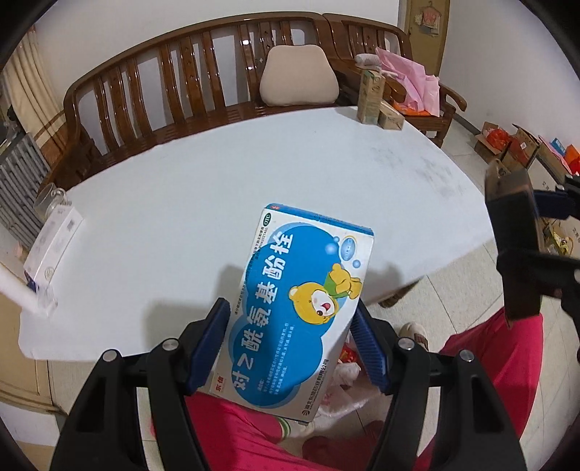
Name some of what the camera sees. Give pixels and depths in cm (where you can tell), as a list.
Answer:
- wooden bench (217, 72): 93.2 cm
- cushion (298, 74): 92.2 cm
- dark box (515, 246)

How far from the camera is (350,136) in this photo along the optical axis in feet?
1.40

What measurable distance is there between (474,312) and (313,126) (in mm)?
968

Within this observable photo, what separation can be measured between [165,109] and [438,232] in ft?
4.75

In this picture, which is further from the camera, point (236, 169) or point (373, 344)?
point (236, 169)

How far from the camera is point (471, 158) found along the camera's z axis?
4.376ft

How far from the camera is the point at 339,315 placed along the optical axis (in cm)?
10.1

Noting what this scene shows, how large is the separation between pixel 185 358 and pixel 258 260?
5.8 centimetres

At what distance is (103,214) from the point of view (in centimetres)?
33.6

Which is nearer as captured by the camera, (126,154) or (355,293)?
(355,293)

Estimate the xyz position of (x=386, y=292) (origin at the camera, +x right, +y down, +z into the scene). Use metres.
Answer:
(0.117, 0.059, 0.244)

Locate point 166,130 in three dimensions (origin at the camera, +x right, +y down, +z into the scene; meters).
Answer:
(-0.691, -0.639, 1.007)

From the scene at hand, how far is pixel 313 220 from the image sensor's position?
0.365 ft

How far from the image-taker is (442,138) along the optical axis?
1115mm

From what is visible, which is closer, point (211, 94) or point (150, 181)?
point (150, 181)

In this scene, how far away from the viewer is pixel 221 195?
33.8 centimetres

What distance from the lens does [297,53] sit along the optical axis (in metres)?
0.88

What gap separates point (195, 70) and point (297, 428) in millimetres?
1642
